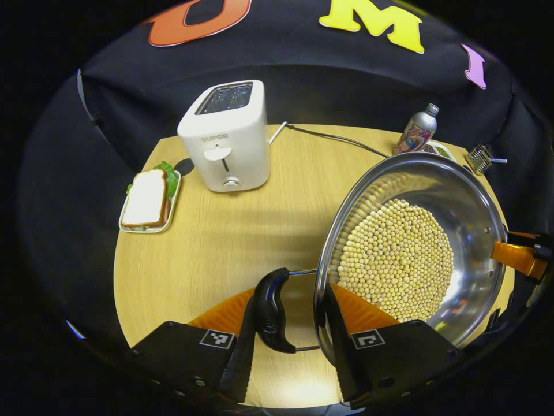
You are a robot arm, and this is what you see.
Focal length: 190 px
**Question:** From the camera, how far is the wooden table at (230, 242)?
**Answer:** 30 centimeters

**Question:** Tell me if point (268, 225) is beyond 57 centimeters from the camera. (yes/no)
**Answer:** No

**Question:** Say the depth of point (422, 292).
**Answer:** 14 centimeters

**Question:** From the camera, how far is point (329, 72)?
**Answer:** 30 centimeters

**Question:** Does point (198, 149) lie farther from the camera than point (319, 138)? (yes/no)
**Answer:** No

